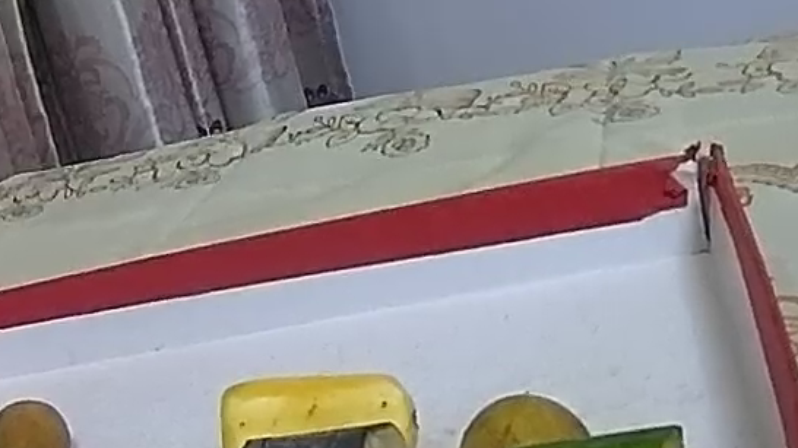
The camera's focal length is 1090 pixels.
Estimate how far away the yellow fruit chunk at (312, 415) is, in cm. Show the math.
Actual span ≈ 4.9 cm
Edges: (219, 426), (410, 404)
Span in the image = √((410 − 219)² + (426 − 404)²) = 192 px
Distance = focal length × actual span / span in the image = 1090 × 4.9 / 192 = 27.8 cm
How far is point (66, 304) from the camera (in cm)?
37.9
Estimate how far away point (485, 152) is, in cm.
51.7
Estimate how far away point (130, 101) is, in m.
0.988
